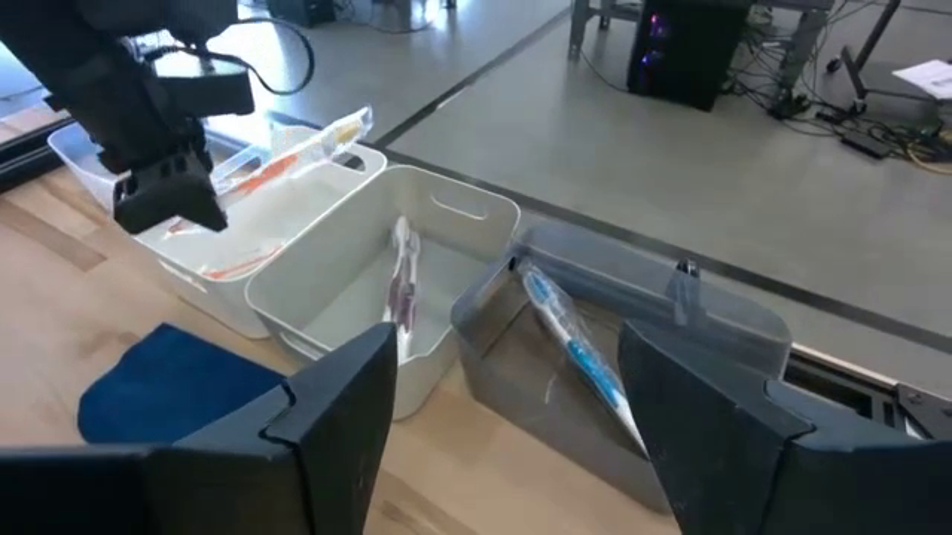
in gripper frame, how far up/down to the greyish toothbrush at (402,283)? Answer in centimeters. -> 10.9 down
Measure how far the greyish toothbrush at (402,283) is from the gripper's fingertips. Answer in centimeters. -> 32.1
